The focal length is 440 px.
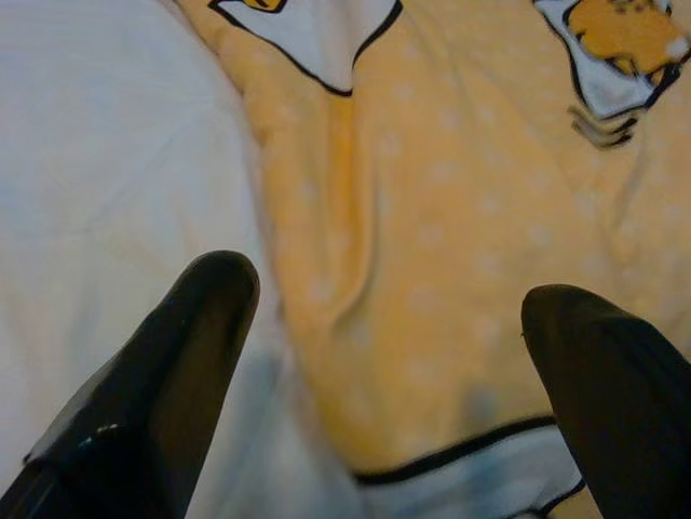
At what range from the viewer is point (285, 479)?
157 mm

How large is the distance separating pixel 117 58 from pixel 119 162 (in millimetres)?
84

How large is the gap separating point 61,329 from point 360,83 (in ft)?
0.580

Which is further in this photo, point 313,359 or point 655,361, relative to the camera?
point 313,359

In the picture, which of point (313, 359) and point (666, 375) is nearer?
point (666, 375)

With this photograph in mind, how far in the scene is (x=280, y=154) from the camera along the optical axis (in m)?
0.208

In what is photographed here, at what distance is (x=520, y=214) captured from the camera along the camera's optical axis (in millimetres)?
202

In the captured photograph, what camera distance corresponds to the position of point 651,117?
28.2 cm

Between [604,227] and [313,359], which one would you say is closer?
[313,359]

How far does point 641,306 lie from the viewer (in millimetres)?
210

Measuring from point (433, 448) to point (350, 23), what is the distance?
238 mm

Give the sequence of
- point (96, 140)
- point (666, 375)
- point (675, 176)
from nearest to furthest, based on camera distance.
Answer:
point (666, 375), point (96, 140), point (675, 176)

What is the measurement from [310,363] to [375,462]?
0.043 m

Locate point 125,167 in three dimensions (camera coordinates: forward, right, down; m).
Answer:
(0.199, -0.100, -0.042)

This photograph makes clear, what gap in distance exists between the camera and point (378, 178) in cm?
20.7

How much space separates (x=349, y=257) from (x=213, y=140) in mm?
95

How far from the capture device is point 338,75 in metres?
0.236

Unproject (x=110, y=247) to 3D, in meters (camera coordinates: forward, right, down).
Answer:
(0.175, -0.094, -0.005)

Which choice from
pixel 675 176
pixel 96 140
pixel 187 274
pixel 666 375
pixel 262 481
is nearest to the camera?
pixel 666 375

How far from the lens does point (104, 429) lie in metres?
0.055

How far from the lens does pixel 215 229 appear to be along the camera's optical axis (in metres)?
0.189

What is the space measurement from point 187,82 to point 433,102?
0.133 meters

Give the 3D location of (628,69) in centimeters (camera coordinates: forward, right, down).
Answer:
(31.1, 20.2, -13.6)
